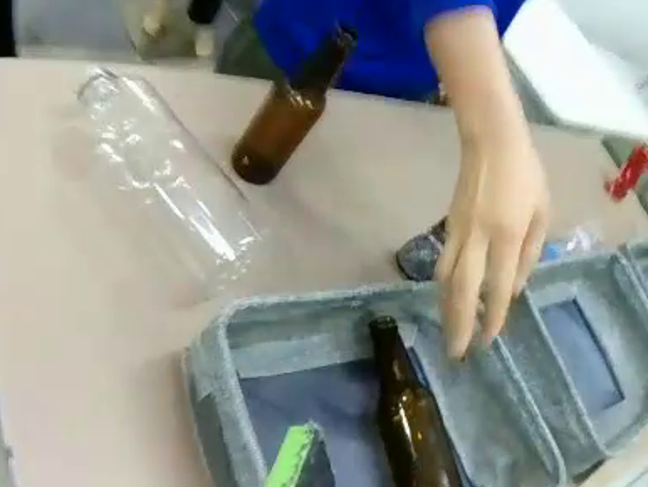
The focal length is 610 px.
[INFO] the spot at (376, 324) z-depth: 0.543 m
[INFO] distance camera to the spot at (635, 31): 2.570 m
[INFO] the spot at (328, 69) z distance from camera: 0.525 m
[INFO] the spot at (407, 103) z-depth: 0.877 m
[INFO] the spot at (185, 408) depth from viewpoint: 0.451 m
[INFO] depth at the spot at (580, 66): 1.517 m
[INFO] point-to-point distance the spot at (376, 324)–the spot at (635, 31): 2.732 m
